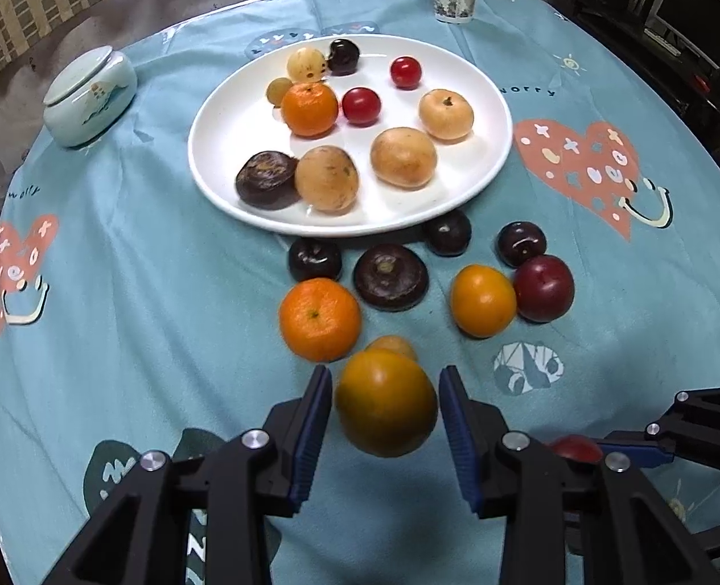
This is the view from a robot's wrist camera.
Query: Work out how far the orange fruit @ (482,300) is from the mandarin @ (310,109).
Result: Approximately 0.183 m.
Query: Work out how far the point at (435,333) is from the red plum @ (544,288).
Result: Approximately 0.069 m.
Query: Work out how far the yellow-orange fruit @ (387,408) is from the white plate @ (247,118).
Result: Approximately 0.277 m.
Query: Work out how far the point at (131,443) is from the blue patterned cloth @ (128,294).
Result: Approximately 0.105 m.
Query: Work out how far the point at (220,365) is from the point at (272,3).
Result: Approximately 0.546 m.
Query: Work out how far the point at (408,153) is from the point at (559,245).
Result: Approximately 0.126 m.
